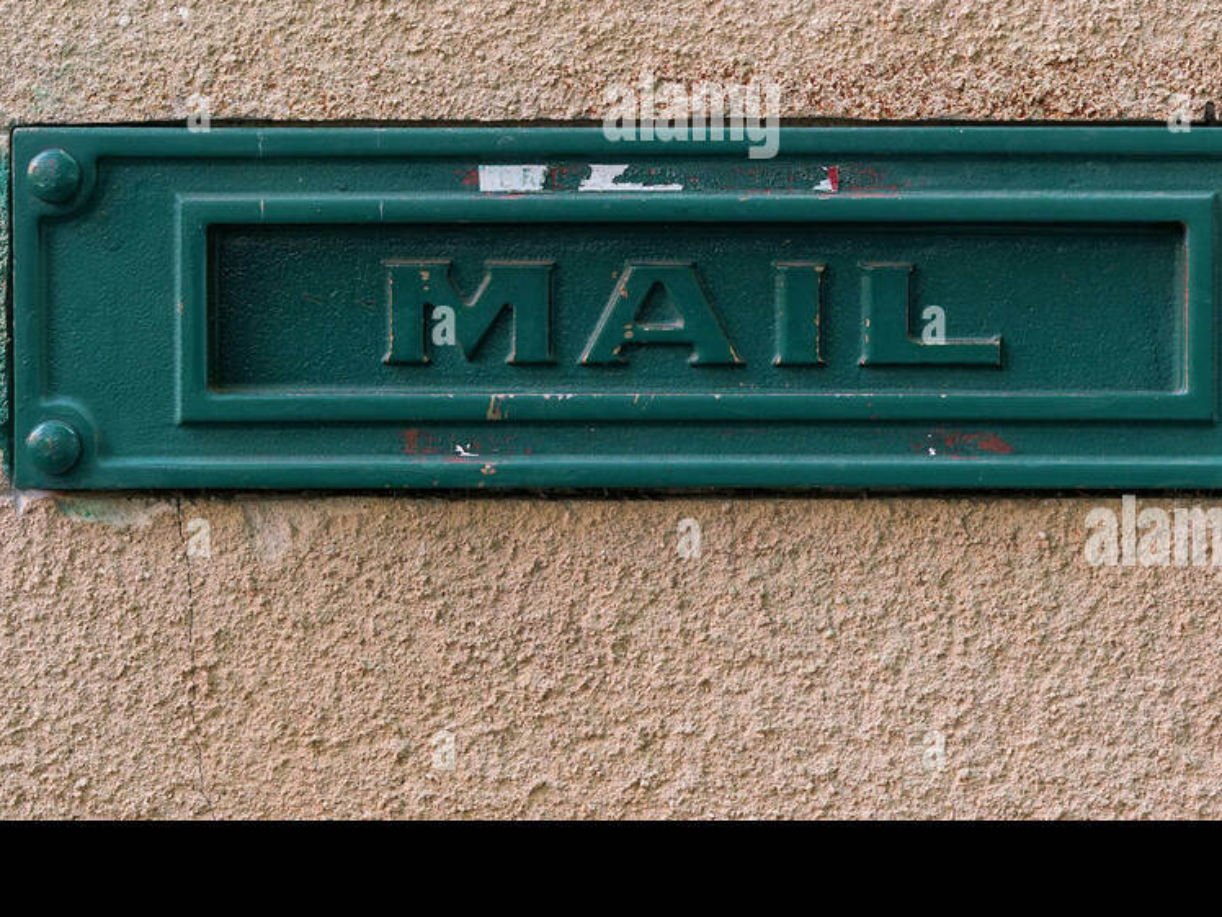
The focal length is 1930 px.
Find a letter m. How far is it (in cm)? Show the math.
Position in the image: (471, 314)
Opposite edges: (391, 309), (549, 308)
Apparent size = √((549 − 391)² + (309 − 308)²) = 158 px
Real size ≈ 3.1 cm
Depth = focal length × real size / apparent size = 1930 × 3.1 / 158 = 37.9 cm
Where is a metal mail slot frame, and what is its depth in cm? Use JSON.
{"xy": [1198, 433], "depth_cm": 36.9}
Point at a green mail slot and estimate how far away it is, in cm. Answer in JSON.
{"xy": [691, 316], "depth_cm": 36.9}
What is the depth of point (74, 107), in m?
0.375
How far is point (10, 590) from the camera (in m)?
0.377
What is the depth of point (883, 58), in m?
0.373
